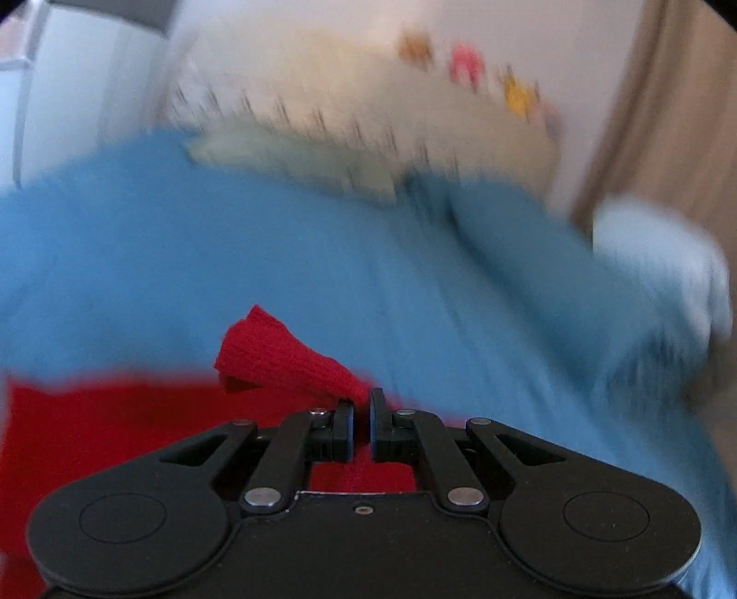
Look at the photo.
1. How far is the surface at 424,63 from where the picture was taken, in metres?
The range from the camera to the surface at 424,63 is 1.192 m.
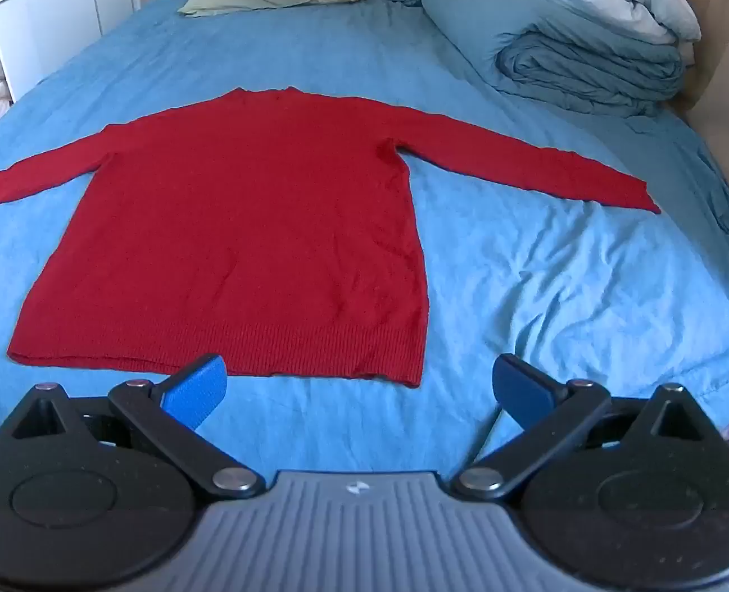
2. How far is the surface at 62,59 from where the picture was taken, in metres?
The range from the camera to the surface at 62,59 is 1.053 m.
